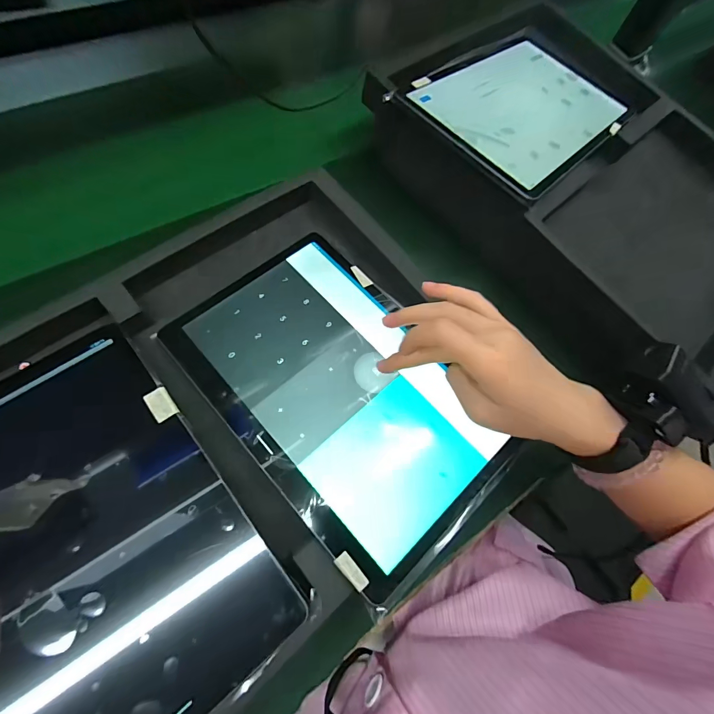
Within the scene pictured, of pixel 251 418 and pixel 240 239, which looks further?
pixel 240 239

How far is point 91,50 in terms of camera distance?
56.5cm

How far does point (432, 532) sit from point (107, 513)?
1162mm

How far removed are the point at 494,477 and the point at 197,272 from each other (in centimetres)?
29.4

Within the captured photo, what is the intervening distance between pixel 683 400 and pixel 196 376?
33.2cm

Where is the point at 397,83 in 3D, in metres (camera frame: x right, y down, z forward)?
(0.039, -0.262, 0.355)

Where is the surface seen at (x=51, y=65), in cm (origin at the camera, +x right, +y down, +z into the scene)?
(-45.0, -43.0, 54.4)

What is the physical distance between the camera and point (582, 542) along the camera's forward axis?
0.85 meters

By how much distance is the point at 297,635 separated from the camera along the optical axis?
22.4cm

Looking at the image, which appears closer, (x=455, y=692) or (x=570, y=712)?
(x=570, y=712)

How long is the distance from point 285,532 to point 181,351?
0.510 feet

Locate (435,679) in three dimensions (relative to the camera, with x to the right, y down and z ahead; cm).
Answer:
(5.1, 20.7, 23.7)

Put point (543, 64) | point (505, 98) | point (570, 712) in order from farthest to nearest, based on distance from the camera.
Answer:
point (543, 64) > point (505, 98) > point (570, 712)

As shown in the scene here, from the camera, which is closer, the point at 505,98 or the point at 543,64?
the point at 505,98

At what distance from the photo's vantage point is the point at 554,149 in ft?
1.15

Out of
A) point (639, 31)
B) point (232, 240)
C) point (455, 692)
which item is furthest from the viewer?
point (639, 31)

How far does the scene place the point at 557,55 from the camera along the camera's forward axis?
43.9 centimetres

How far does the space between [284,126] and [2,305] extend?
46.3cm

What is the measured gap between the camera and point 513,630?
0.29m

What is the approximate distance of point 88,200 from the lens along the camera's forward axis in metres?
0.44

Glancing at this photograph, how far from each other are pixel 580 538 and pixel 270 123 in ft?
3.45

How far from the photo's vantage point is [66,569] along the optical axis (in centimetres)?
96.8

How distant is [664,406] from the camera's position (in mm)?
231
